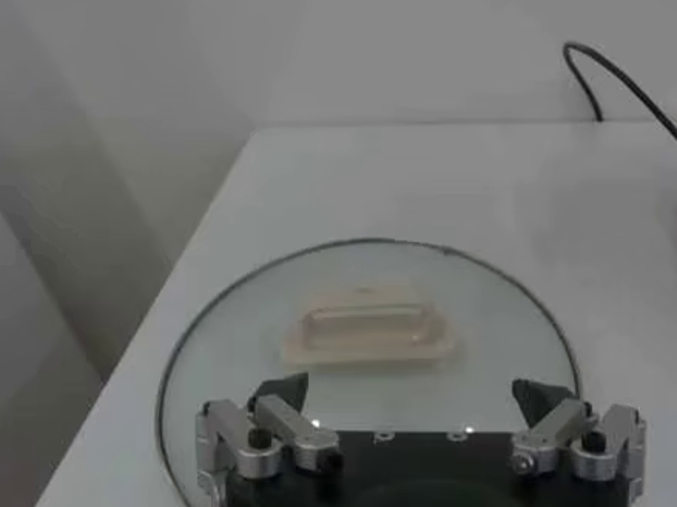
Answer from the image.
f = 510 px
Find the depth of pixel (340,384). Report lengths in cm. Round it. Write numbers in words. thirty-four centimetres
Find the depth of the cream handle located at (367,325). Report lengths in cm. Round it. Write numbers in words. thirty-two centimetres
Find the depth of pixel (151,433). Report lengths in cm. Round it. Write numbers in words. thirty-three centimetres
